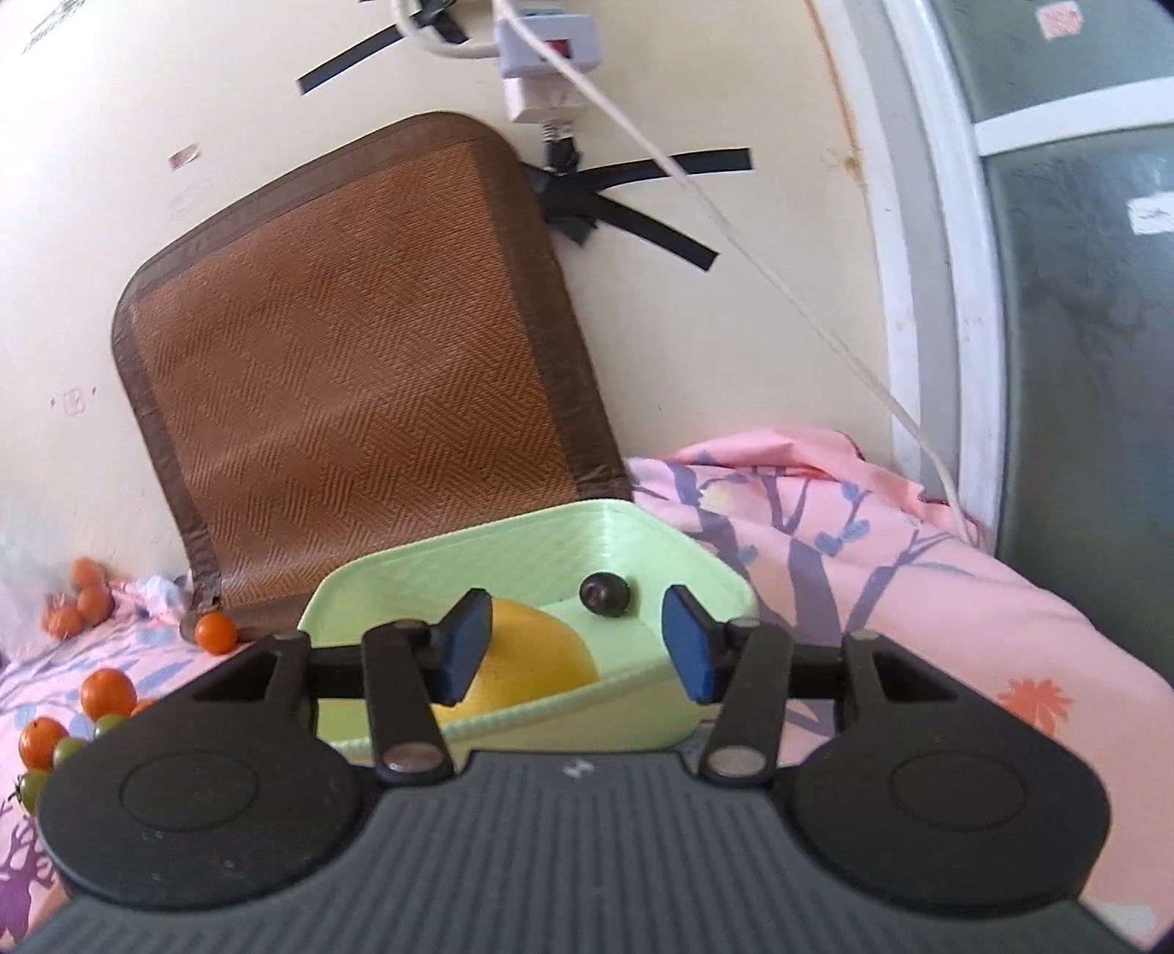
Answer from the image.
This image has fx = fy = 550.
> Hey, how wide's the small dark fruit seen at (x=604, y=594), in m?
Approximately 0.028 m
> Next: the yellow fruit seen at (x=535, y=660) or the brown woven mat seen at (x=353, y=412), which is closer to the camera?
The yellow fruit
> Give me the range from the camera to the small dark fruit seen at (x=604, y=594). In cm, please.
Approximately 27.0 cm
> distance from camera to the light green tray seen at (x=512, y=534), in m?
Approximately 0.304 m
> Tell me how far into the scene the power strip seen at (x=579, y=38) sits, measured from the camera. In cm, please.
Approximately 27.4 cm
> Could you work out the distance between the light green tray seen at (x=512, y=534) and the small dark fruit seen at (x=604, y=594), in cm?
Approximately 6.6 cm
